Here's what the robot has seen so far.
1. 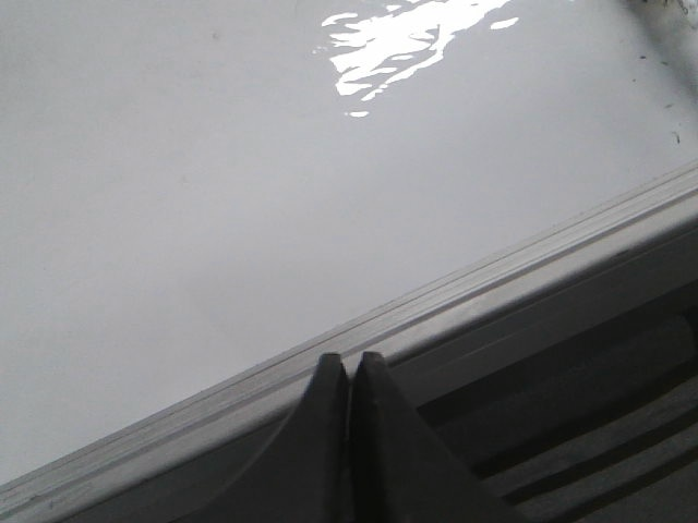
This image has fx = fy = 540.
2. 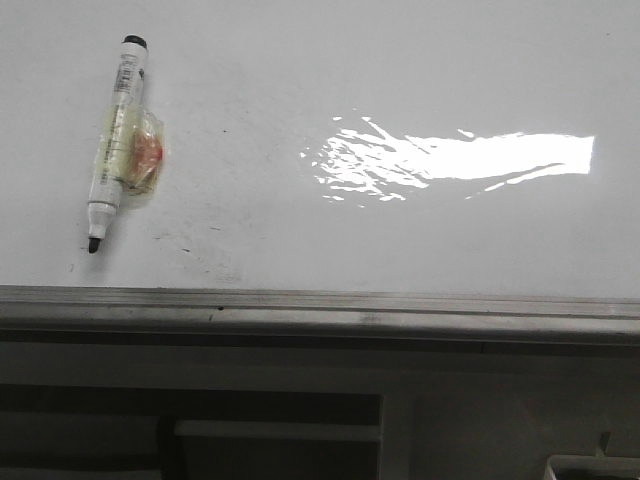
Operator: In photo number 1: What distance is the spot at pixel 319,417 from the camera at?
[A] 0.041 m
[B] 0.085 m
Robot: B
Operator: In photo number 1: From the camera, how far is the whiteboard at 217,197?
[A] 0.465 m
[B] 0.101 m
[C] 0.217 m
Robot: C
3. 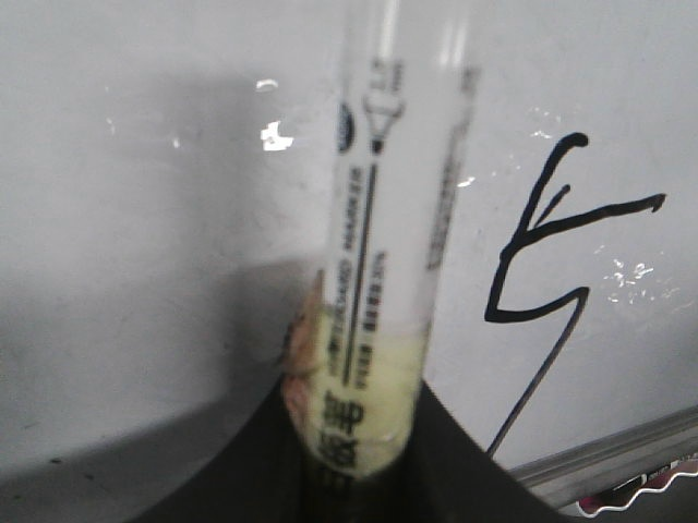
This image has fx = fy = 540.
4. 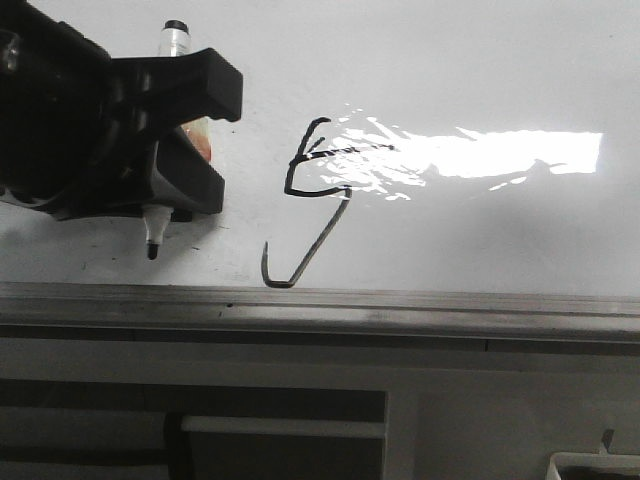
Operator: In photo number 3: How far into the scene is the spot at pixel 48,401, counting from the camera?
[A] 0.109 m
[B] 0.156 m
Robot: A
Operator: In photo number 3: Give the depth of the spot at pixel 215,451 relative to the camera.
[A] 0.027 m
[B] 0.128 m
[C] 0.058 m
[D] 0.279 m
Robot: B
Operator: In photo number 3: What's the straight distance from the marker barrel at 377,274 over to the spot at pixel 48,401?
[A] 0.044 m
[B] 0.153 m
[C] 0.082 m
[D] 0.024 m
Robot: C
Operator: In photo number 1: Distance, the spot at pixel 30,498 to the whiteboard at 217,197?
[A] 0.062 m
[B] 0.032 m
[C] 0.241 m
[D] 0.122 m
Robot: D
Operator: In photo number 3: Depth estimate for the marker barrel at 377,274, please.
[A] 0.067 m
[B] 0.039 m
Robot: A
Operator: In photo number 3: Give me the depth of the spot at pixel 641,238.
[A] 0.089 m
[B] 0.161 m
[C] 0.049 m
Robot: B
